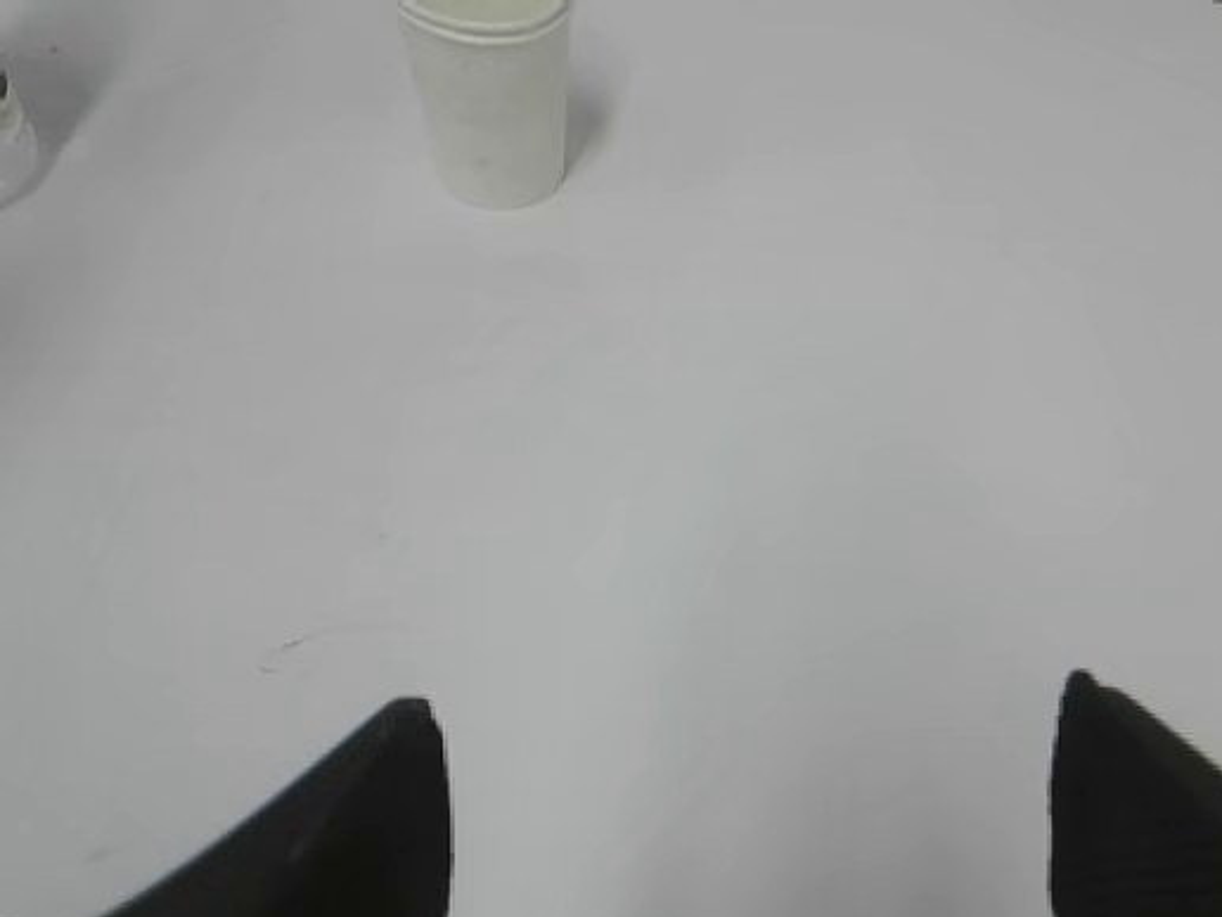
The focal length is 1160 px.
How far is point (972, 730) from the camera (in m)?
0.37
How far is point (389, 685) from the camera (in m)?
0.36
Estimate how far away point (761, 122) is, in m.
0.55
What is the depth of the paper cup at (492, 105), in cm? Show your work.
True size: about 5.7 cm
Edges: (422, 105), (567, 105)
Size in pixels = 567 - 422 = 145 px
Depth = focal length * true size / size in pixels = 1160 * 5.7 / 145 = 45.6 cm
